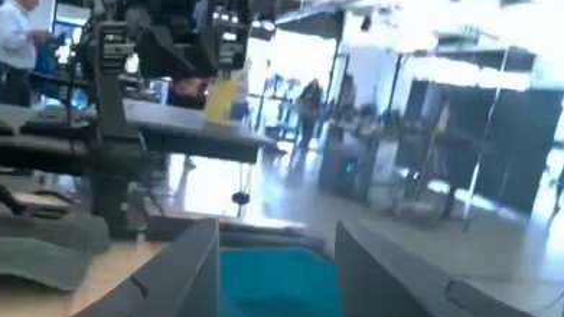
How far is point [420, 182] from me, looking through this camera?
4.24 m.
Could you estimate how far point [455, 226] is from the camera?
4.02 m.
Let me check the distance from point [411, 59] to point [470, 183].
1.20 m.
Between point [455, 226] and point [123, 297], how far is it?
4.25 m.
Check whether the distance from the camera to point [123, 297] exceeds 0.03 m. (yes/no)
Yes.
point [470, 183] further than 5 m from cam
(yes/no)
No.
